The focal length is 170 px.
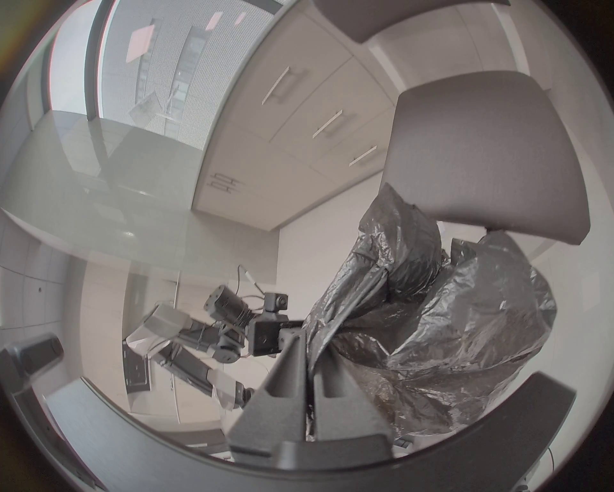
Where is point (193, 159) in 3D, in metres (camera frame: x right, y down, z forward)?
(-0.926, -0.714, 1.102)

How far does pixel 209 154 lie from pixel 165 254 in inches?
27.02

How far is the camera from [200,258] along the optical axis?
39.78 inches

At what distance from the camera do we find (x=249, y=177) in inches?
31.82

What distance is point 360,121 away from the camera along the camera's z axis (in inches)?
20.05

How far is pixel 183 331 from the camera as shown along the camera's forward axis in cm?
25.7

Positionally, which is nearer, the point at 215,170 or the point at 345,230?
the point at 215,170

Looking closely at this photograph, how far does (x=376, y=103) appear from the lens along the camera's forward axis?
432mm

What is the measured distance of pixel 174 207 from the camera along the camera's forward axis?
37.41 inches

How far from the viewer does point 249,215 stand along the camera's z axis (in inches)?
46.35

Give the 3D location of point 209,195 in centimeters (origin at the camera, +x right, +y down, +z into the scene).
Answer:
(-60.3, -31.7, 91.9)

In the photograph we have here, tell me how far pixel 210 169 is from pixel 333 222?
75.6 cm

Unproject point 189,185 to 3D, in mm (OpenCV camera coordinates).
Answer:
(-885, -456, 1048)

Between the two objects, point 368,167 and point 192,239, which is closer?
point 368,167

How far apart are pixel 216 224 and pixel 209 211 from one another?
0.103 m

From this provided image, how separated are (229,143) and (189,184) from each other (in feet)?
2.365

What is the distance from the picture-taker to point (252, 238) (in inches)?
52.16

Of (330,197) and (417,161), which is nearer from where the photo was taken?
(417,161)

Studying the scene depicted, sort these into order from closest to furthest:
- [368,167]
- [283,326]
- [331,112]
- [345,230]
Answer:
[283,326], [331,112], [368,167], [345,230]

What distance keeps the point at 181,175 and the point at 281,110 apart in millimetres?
1019

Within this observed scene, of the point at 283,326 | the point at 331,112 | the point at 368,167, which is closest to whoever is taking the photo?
the point at 283,326

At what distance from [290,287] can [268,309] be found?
972 mm

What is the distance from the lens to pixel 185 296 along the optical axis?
1.911 meters
